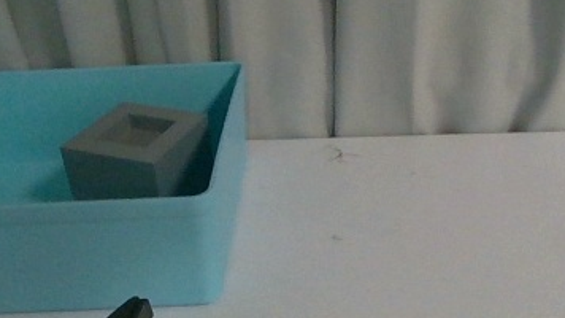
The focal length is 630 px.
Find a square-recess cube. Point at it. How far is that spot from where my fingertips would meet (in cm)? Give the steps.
Where the fingertips would meet: pixel (381, 302), depth: about 10.0 cm
Square-recess cube: pixel (142, 151), depth: about 50.0 cm
Forward = object depth - fingertip depth = 50.0 - 10.0 = 40.0 cm
Right of the fingertips: about -15.8 cm
Down from the fingertips: about -2.9 cm
Distance = sqrt(forward^2 + right^2 + down^2) = sqrt(40.0^2 + (-15.8)^2 + (-2.9)^2) = 43.1 cm
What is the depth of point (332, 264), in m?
0.51
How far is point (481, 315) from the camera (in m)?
0.46
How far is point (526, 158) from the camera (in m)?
0.65
